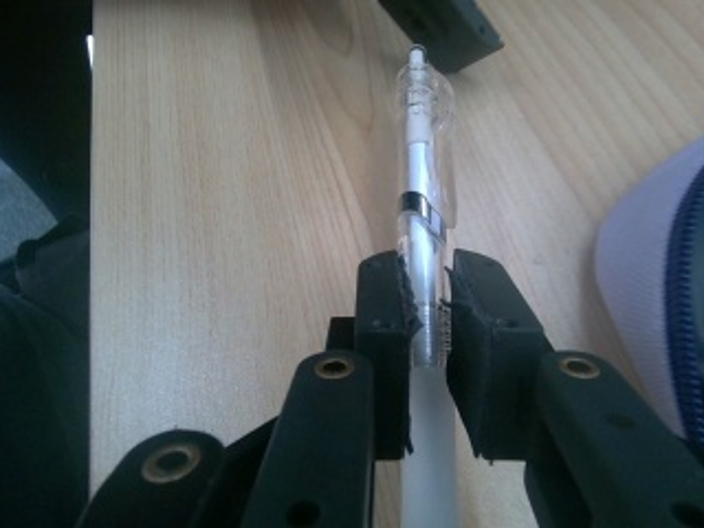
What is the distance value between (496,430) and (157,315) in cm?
10.9

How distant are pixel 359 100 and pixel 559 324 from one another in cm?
10.6

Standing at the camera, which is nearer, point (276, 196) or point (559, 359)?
point (559, 359)

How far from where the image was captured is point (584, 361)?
0.069m

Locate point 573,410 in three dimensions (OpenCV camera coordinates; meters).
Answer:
(0.028, 0.019, 0.059)

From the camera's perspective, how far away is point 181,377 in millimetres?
137

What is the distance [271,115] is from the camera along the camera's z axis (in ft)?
0.584

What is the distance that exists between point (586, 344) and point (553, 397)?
0.073 metres

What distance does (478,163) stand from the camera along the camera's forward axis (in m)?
0.157

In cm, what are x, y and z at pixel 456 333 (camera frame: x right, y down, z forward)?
(2.0, 1.3, 8.9)

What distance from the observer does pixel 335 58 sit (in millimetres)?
188

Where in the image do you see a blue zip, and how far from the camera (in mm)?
[687, 247], 97 mm

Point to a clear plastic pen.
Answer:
[421, 185]

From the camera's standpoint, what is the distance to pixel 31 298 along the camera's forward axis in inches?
10.89

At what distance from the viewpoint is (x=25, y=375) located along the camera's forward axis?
0.219m

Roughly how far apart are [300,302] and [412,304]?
2.26 inches

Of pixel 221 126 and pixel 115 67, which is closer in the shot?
pixel 221 126

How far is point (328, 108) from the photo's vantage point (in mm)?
176

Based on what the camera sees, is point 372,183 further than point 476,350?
Yes
